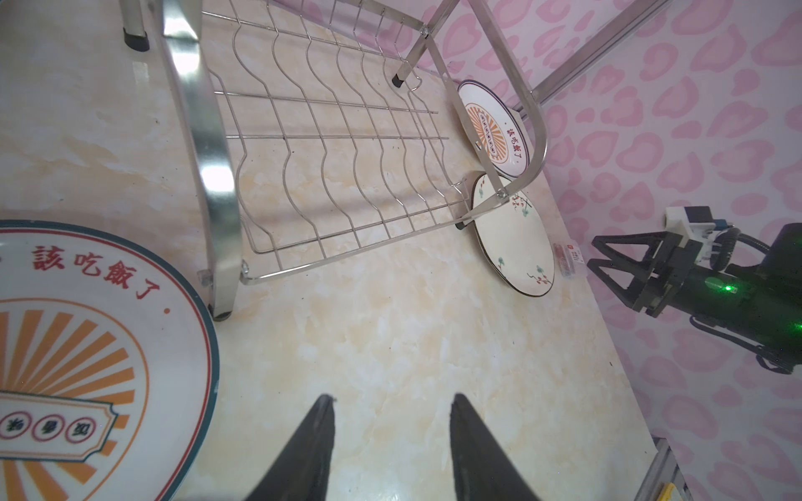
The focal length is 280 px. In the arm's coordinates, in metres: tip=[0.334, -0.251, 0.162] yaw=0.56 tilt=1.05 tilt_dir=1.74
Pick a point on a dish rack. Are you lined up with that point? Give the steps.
Dish rack: pixel (327, 176)
Going straight down, the gripper lands at: (274, 407)
Gap right in the image ≈ 0.018 m
Gap up in the image ≈ 0.207 m
Image right, in the arm's axes = (cos(yaw), sin(yaw)) = (cos(0.56), sin(0.56)) = (0.847, 0.531)
Image up, in the arm's axes = (-sin(yaw), cos(yaw)) = (-0.531, 0.847)
Move = gap right × image right + gap up × image up = 0.018 × (0.847, 0.531) + 0.207 × (-0.531, 0.847) = (-0.095, 0.185) m
Target = tip + move = (0.334, -0.251) + (-0.095, 0.185) = (0.239, -0.066) m
Distance to move = √((-0.095)² + 0.185²) = 0.208 m
Lined up (within 0.02 m)? 0.208 ≥ 0.02, so no
